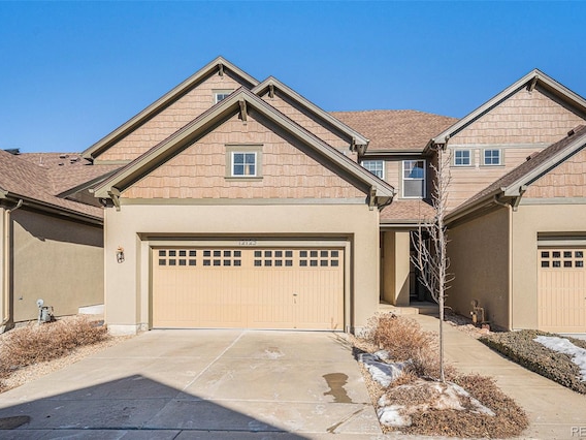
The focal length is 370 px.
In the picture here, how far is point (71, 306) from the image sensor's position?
13.4 meters

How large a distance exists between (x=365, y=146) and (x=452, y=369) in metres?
9.49

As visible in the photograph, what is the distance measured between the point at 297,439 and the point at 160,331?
23.5 feet

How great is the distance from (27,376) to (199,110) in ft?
37.6

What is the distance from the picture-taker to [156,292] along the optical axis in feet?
35.6

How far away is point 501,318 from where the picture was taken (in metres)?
10.1

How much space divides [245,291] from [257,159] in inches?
151

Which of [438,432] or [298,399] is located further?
[298,399]

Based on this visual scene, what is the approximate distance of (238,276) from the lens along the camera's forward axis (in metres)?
10.7

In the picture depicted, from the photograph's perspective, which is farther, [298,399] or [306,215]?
[306,215]

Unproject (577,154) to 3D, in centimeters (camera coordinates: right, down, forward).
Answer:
(793, -183, 988)

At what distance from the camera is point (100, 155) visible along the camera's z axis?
631 inches

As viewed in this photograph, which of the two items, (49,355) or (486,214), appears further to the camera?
(486,214)

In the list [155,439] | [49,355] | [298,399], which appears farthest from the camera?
[49,355]

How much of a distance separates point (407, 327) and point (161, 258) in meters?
7.11

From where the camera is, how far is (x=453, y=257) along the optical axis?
1433 centimetres

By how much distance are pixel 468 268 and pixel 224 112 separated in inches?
384

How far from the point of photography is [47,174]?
603 inches

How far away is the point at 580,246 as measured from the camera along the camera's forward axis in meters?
9.93

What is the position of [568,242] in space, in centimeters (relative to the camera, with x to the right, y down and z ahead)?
(772, 62, 992)

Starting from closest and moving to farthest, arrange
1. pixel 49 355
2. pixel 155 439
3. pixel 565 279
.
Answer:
1. pixel 155 439
2. pixel 49 355
3. pixel 565 279

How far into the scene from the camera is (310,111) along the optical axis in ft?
48.3

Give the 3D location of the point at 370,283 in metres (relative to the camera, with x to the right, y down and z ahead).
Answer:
(2.12, 1.72, 9.87)
